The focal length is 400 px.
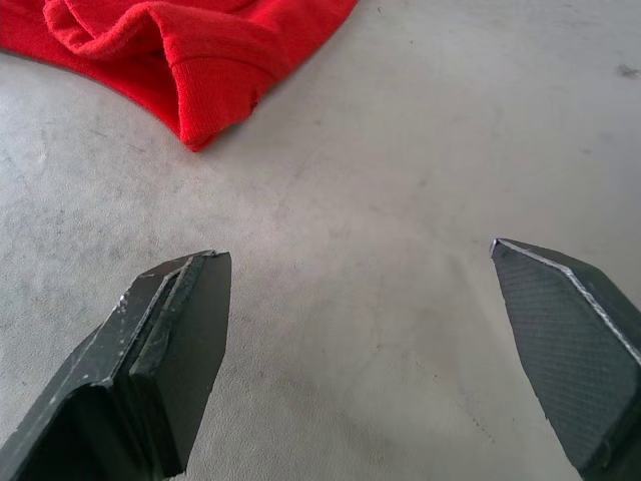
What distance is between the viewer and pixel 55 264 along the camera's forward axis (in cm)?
11.4

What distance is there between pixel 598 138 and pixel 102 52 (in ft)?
0.655

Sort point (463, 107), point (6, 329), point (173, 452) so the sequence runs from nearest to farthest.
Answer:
point (173, 452)
point (6, 329)
point (463, 107)

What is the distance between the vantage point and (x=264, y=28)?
0.484 feet

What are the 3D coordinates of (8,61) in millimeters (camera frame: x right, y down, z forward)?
(-121, -69, 150)

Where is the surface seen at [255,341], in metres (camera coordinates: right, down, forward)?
(-0.018, 0.028, 0.109)

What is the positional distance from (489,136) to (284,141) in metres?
0.085

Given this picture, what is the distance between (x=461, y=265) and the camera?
0.127 m

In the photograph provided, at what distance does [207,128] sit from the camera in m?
0.133

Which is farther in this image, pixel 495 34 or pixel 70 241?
pixel 495 34

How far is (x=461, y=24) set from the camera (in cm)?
20.2

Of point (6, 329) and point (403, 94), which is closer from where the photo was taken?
point (6, 329)

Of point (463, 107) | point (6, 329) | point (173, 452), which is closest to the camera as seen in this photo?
point (173, 452)

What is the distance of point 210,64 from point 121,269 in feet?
0.236

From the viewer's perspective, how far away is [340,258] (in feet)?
0.411

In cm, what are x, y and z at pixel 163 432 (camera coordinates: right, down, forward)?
(-2.5, 3.0, 6.2)

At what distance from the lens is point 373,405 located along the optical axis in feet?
0.338

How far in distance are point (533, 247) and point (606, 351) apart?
0.107 feet

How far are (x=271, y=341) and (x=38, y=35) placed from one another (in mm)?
151

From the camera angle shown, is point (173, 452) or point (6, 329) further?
point (6, 329)

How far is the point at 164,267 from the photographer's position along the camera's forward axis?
7.6 cm

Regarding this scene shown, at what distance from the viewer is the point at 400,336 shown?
4.46 inches

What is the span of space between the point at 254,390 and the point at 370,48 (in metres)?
0.157
